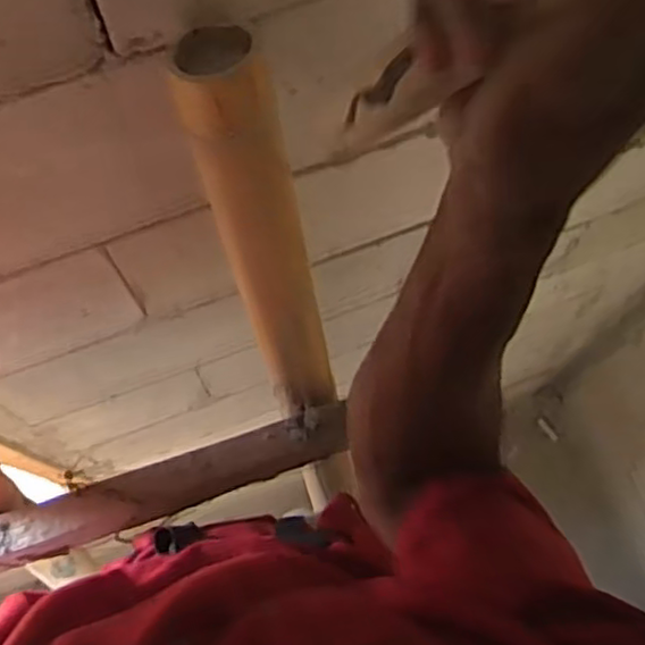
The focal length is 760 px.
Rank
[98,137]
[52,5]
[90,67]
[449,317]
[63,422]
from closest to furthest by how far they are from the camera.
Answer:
[449,317]
[52,5]
[90,67]
[98,137]
[63,422]

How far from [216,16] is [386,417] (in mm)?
259

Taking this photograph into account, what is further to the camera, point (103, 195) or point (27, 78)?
point (103, 195)

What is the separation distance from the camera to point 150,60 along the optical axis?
1.552ft

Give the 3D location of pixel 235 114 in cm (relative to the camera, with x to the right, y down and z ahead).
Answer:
(-5.1, -12.2, 45.2)

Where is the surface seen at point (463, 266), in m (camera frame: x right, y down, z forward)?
(0.054, -0.021, 0.293)

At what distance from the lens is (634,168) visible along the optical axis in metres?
1.034

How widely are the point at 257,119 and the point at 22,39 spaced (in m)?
0.136

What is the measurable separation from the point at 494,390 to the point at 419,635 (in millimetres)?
147

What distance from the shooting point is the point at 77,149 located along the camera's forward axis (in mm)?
528

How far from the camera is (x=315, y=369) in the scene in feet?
2.305

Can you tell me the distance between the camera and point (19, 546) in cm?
67.7

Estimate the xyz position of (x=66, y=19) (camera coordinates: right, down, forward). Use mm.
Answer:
(-142, -168, 427)

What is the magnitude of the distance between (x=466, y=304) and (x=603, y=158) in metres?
0.085

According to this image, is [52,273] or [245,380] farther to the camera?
[245,380]

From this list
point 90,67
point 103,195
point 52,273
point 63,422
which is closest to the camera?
point 90,67

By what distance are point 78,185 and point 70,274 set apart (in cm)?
14.6

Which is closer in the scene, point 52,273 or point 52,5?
point 52,5

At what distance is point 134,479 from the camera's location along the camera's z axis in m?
0.709

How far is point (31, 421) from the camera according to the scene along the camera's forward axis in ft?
3.261

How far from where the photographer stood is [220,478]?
0.727 meters

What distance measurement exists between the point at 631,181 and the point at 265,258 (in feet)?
2.264

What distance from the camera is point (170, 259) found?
744 mm
